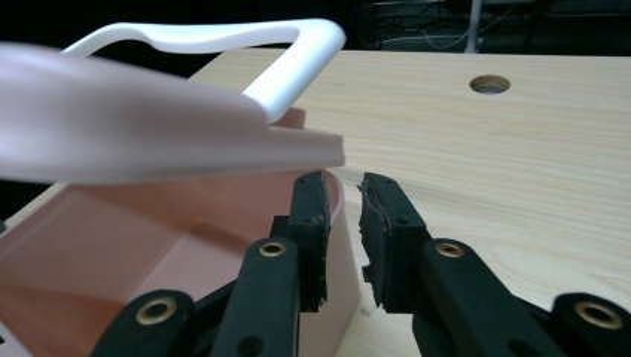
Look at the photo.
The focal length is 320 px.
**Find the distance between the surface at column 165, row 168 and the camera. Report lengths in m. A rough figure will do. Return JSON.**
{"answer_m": 0.09}

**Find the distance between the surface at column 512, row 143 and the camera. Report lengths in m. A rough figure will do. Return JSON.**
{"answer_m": 0.35}

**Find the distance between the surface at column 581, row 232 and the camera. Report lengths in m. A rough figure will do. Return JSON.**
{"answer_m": 0.27}

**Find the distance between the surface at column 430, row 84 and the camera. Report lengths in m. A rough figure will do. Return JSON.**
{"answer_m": 0.46}

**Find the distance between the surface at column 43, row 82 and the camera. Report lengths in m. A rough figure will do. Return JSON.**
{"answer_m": 0.07}

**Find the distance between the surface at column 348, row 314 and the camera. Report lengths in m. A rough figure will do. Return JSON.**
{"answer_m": 0.25}

